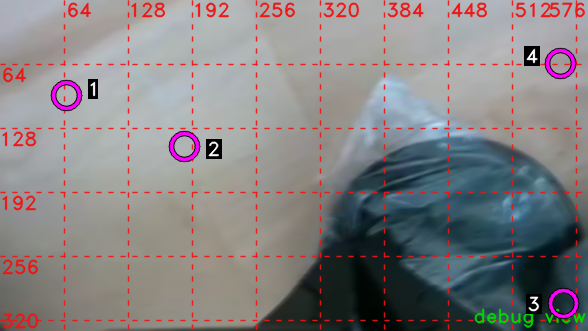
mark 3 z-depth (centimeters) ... 10
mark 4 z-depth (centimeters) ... 10
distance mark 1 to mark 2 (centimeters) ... 3
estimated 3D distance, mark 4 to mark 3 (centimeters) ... 7
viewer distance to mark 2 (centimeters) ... 11
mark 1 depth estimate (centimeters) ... 11
